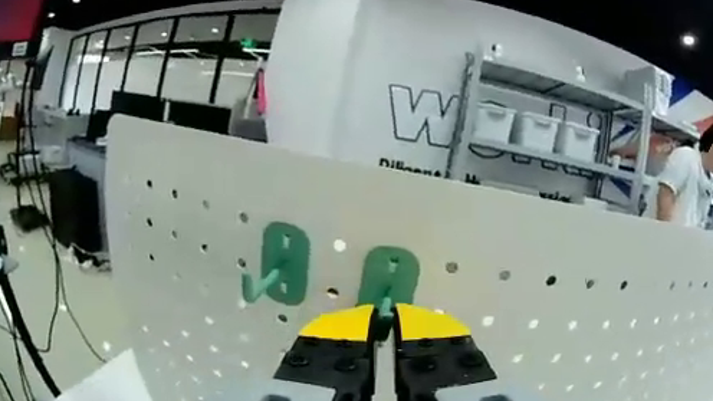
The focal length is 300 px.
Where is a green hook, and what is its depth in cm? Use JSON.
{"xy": [388, 279], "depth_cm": 13.2}
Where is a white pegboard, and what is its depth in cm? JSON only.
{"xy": [567, 298], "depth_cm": 12.3}
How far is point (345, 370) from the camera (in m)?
0.063
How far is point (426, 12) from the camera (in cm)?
247.1
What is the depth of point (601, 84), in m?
2.324
